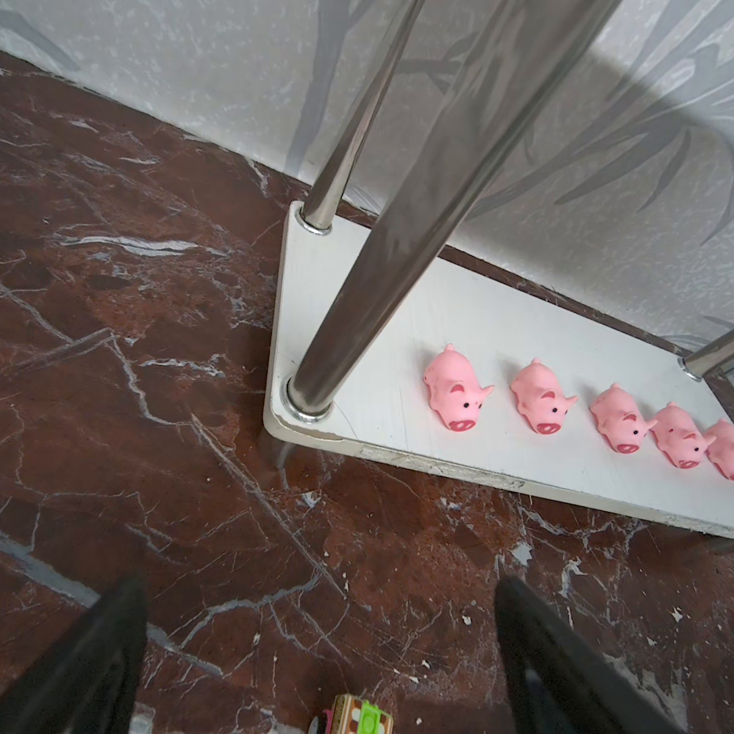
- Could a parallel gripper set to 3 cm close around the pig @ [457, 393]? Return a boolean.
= false
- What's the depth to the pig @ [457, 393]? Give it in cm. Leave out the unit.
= 24.7
